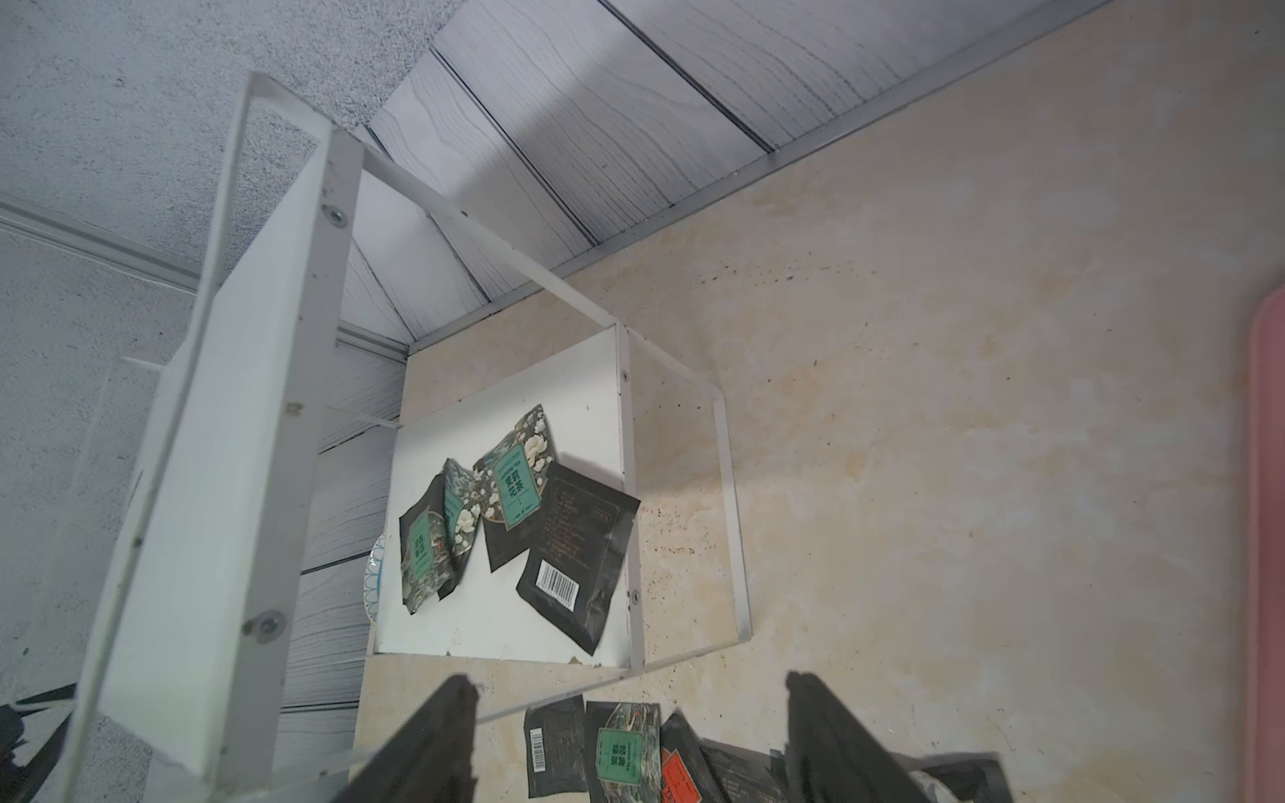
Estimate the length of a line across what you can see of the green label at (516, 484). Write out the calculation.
True size ≈ 4.8 cm
Opposite edges: (509, 451), (524, 518)
Apparent size = √((524 - 509)² + (518 - 451)²) = 69 px
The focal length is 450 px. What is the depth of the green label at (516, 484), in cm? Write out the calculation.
Depth = focal length × true size / apparent size = 450 × 4.8 / 69 = 31.3 cm
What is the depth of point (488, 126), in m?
0.44
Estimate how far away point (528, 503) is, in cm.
31.3
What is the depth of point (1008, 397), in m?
0.29
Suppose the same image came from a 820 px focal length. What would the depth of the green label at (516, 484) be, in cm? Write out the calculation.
Depth = focal length × true size / apparent size = 820 × 4.8 / 69 = 57.0 cm
